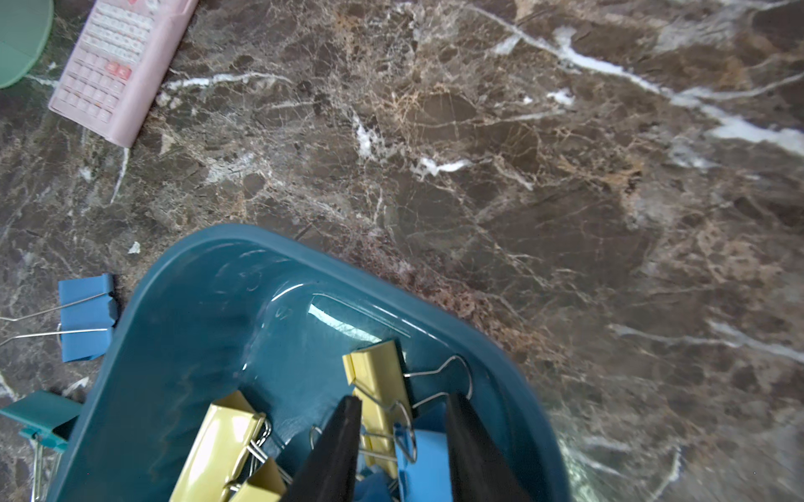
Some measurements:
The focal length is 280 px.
can u tell if the yellow clip seen at (233, 422) is left or right of gripper
Relative to the end effector, the yellow clip seen at (233, 422) falls on the left.
sideways and vertical correction to aim the gripper at the pink calculator? A rough figure will do.
The gripper is lined up with the pink calculator once it moves 197 millimetres left and 130 millimetres up.
Check whether the blue clip seen at (93, 314) sits less than 300 millimetres away from the jaw tips. (yes/no)
Yes
How much approach distance remains between the fingertips and the yellow clip seen at (233, 422)? A rough figure will do.
For the fingertips to be even with the yellow clip seen at (233, 422), the arm must advance 30 millimetres.
